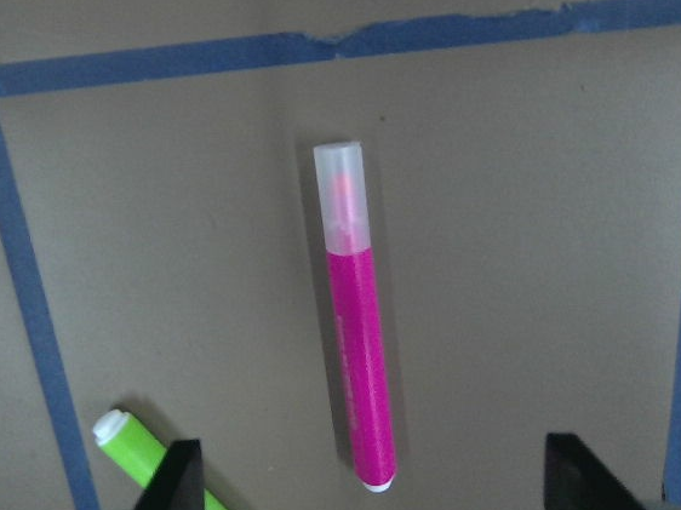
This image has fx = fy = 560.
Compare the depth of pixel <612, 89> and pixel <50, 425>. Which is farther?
pixel <50, 425>
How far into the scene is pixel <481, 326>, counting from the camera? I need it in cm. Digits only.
20.7
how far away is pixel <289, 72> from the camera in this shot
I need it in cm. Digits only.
17.7
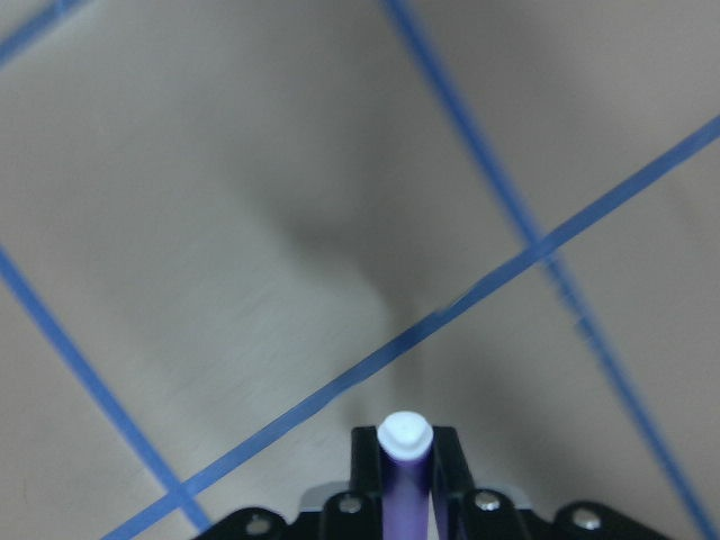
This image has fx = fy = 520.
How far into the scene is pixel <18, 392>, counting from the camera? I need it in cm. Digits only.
30.3
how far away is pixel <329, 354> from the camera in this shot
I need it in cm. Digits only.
30.5
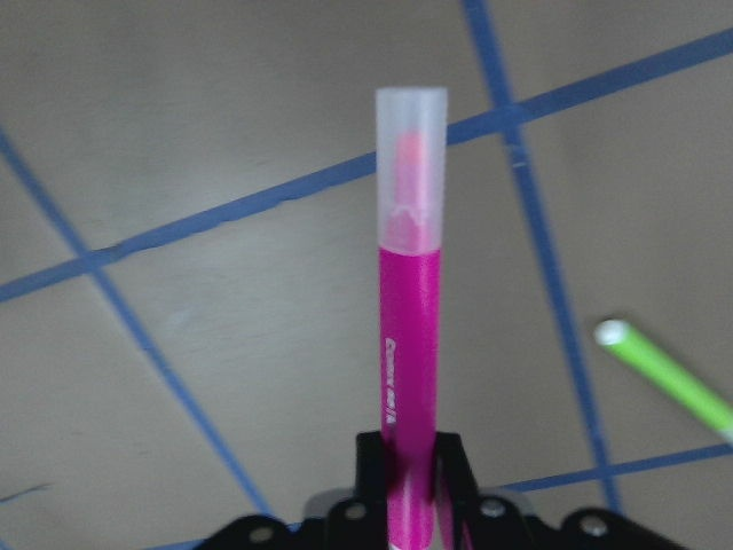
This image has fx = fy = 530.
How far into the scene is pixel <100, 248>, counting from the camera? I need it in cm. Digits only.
28.6
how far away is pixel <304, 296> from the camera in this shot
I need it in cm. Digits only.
29.1
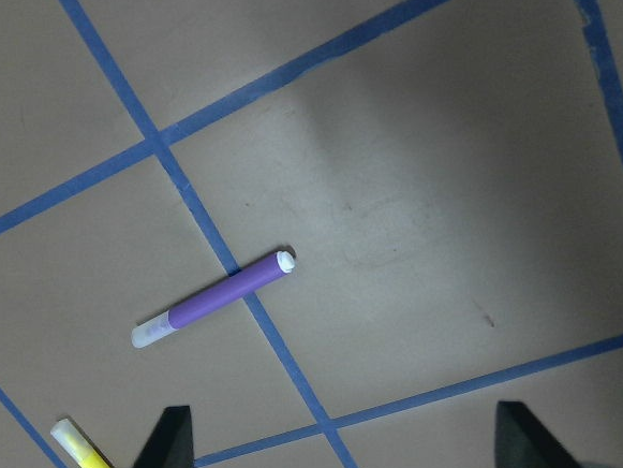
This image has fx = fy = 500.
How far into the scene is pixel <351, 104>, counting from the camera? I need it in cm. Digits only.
27.7
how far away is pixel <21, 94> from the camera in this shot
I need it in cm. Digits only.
29.7
